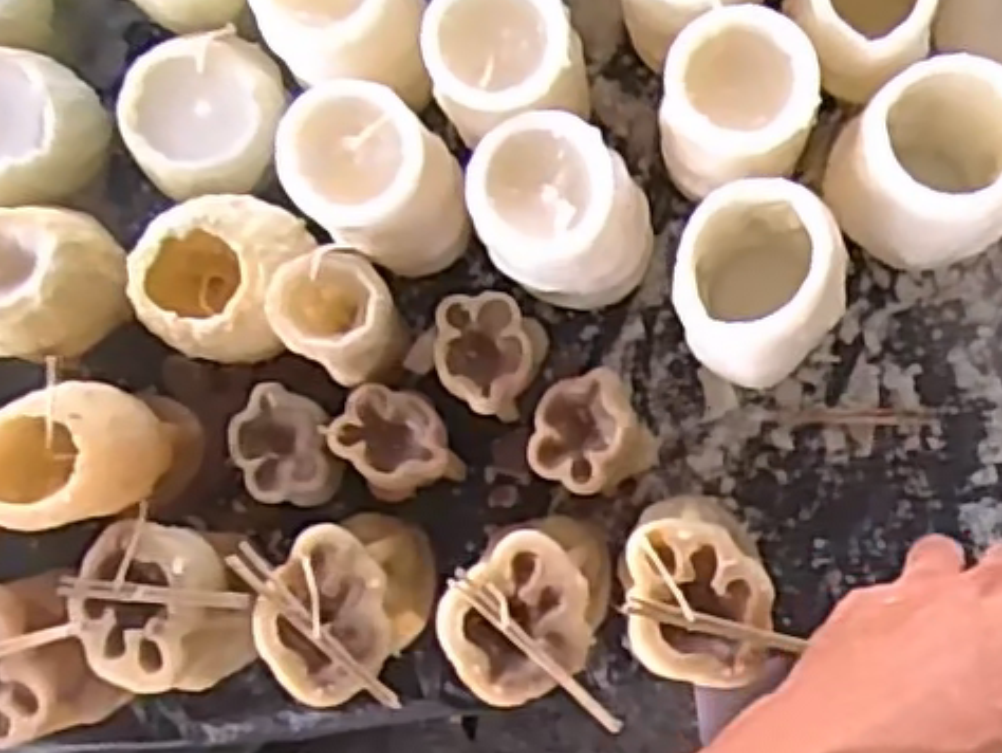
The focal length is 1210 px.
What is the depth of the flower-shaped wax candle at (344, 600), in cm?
53.5
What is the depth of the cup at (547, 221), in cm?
53.4
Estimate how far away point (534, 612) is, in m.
0.500
